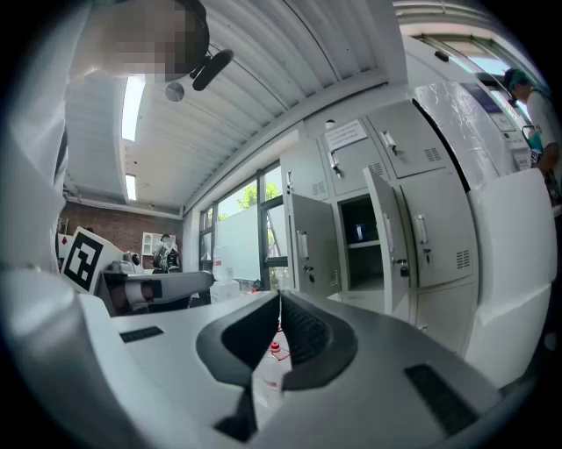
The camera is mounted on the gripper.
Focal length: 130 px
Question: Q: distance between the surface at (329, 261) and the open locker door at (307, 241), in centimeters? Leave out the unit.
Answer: 15

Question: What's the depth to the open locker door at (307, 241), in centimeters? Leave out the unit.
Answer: 48

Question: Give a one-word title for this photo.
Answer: Workspace

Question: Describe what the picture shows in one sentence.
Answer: A fisheye view from a gripper with dark jaws shows a bright room with grey metal storage units, windows, ceiling lights and people in the background.

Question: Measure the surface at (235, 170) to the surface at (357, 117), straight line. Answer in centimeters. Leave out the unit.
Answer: 205

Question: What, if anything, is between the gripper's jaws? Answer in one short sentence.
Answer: A clear bottle with a red cap is seen between the jaws.

